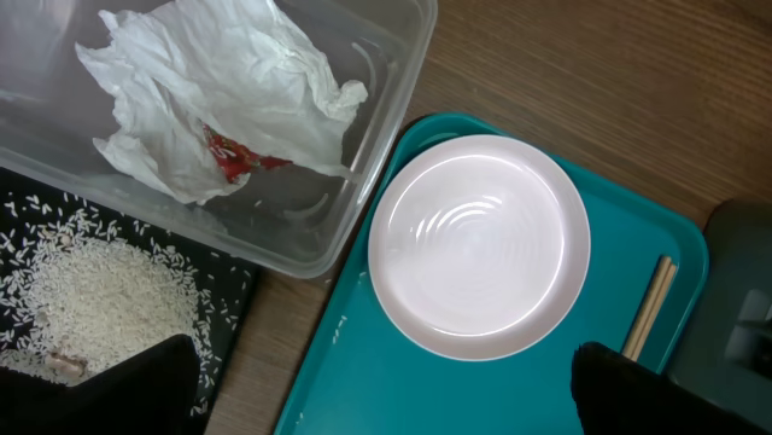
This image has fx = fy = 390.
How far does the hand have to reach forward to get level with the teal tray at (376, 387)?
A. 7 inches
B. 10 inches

A

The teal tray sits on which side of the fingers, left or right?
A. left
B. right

A

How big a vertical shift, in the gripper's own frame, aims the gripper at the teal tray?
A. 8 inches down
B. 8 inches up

A

